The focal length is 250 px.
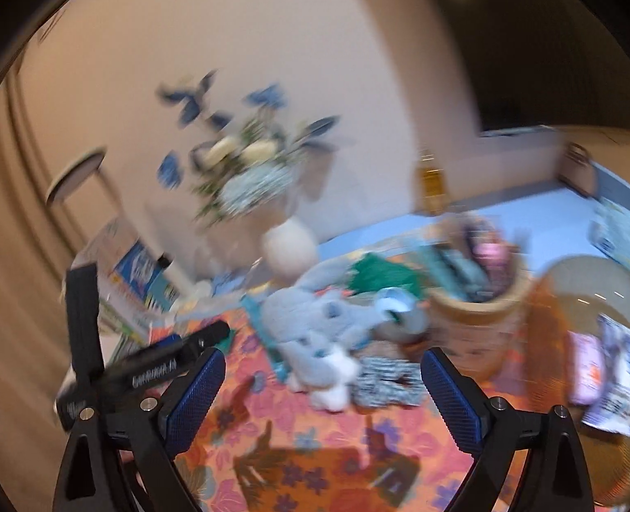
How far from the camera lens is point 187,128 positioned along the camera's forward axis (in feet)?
1.443

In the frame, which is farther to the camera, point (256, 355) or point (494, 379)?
point (256, 355)

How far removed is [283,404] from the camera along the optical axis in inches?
11.09

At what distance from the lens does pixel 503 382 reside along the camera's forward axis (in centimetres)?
18.1

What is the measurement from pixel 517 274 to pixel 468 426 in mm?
153

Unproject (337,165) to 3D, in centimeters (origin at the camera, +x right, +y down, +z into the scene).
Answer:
(4.4, -18.1, 48.2)

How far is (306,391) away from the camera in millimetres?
279

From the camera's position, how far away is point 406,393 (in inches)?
8.66

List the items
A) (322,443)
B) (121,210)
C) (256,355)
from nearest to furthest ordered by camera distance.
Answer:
(322,443)
(256,355)
(121,210)

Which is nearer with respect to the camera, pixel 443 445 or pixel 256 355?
pixel 443 445

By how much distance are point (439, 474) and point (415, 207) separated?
1.607 feet

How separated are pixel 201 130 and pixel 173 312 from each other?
45.3cm

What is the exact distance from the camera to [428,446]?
17.1 centimetres

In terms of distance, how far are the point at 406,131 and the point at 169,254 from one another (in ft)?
2.226

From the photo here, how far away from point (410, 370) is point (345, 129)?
1.366 ft

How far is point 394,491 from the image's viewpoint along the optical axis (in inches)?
5.76

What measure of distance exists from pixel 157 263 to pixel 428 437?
674 mm

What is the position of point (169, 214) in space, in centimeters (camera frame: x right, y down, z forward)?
(-37.3, -11.5, 56.9)

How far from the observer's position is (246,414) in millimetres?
286

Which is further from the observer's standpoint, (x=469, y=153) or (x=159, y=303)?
(x=159, y=303)

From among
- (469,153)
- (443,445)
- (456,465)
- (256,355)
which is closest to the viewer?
(456,465)

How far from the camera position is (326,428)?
0.233 m

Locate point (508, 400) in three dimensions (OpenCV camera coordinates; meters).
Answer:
(0.193, 0.137, 0.163)
